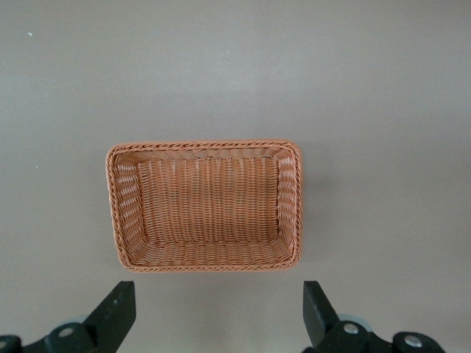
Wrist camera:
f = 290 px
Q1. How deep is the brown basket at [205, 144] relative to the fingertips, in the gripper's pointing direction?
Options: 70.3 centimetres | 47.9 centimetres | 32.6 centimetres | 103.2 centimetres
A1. 32.6 centimetres

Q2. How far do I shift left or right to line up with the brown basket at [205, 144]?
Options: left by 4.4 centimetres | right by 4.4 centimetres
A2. left by 4.4 centimetres

